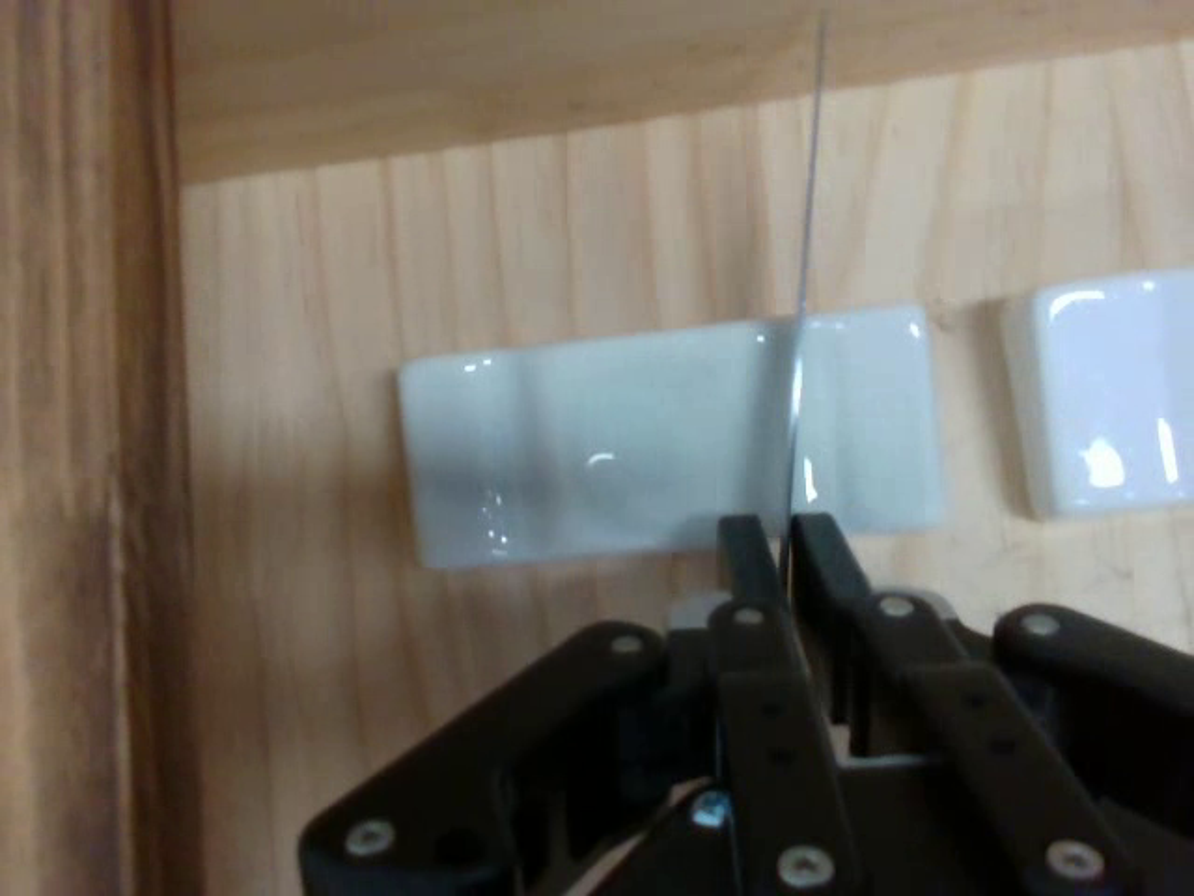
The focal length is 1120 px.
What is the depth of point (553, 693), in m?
0.13
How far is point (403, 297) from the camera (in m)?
0.24
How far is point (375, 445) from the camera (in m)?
0.24
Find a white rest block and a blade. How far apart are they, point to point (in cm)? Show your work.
White rest block: at (1101, 350), depth ≈ 20.8 cm
Blade: at (818, 64), depth ≈ 22.6 cm
Difference in the image plane ≈ 7.6 cm
Depth difference = 22.6 − 20.8 = 1.8 cm
Total distance = √(difference in the image plane² + depth difference²) = √(7.6² + 1.8²) = 7.8 cm
